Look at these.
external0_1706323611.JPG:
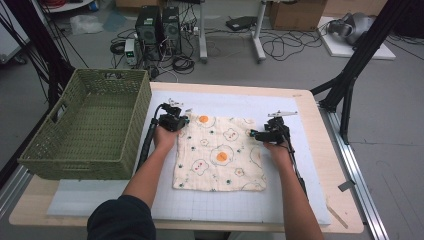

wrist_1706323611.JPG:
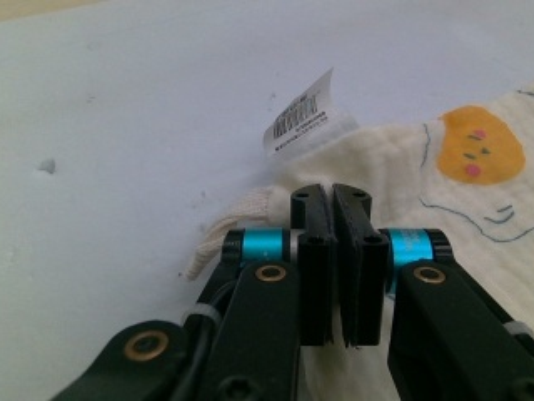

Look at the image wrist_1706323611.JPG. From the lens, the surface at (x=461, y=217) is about 12 centimetres away.
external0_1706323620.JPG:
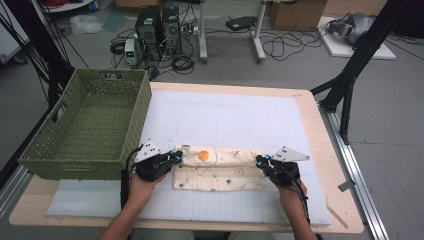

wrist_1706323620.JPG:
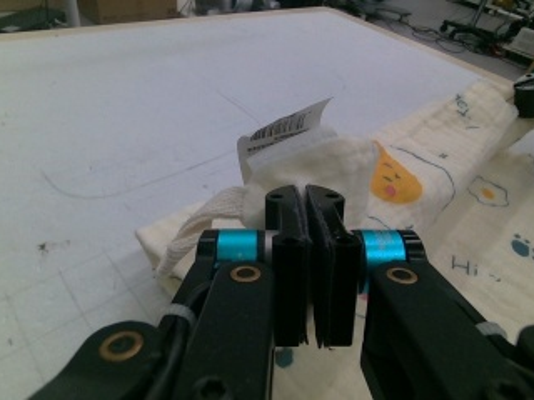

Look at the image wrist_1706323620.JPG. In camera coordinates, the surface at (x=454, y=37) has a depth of 315 centimetres.
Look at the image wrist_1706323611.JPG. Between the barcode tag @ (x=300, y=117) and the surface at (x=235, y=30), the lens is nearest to the barcode tag @ (x=300, y=117).
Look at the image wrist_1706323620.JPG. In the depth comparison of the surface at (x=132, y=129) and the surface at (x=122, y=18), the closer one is the surface at (x=132, y=129).
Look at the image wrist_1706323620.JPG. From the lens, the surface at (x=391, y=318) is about 6 centimetres away.
